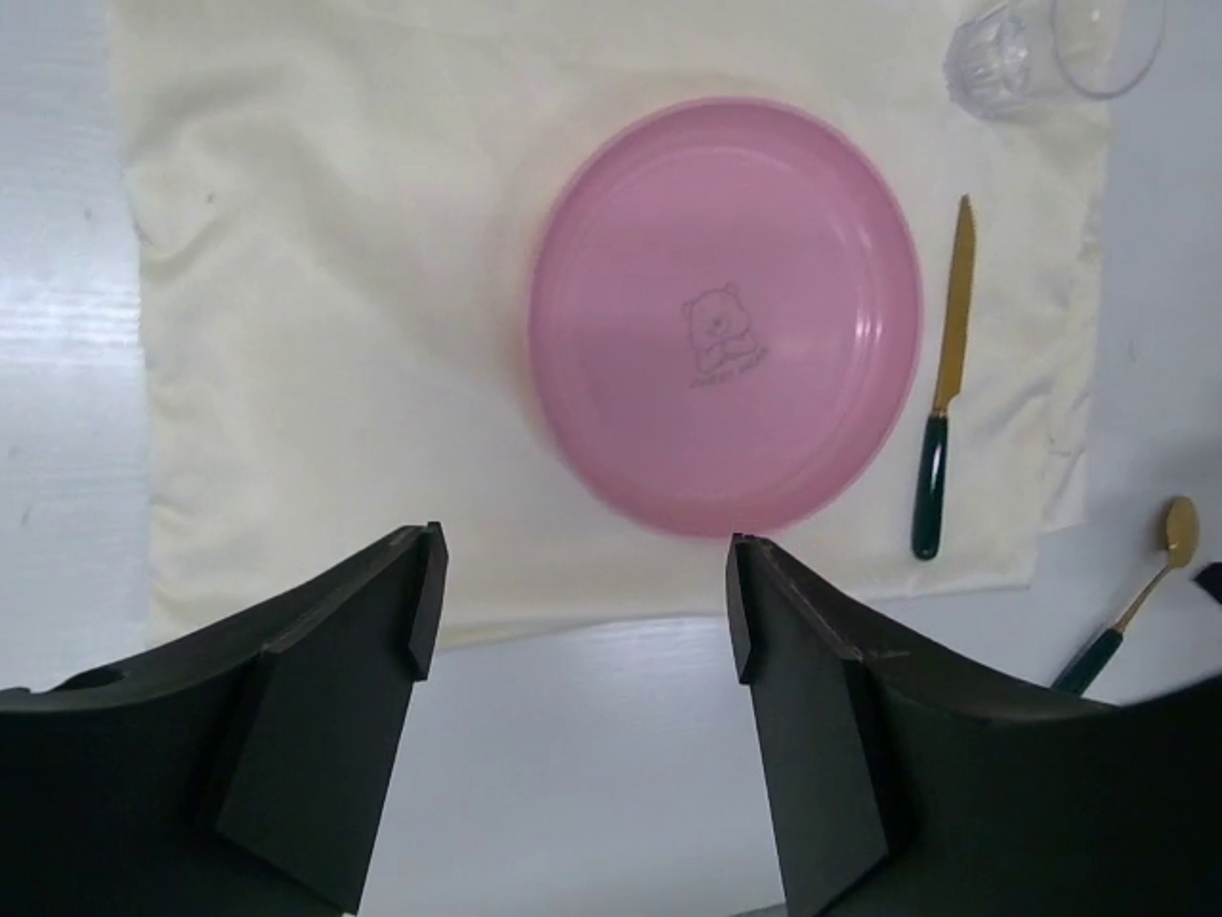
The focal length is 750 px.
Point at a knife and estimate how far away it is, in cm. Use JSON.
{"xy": [930, 486], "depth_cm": 41.6}
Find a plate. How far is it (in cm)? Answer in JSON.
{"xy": [722, 333], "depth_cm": 36.2}
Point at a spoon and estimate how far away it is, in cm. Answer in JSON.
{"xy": [1180, 526], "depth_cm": 48.5}
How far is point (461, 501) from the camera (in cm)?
33.9
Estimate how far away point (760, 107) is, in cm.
33.8
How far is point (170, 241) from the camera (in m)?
0.29
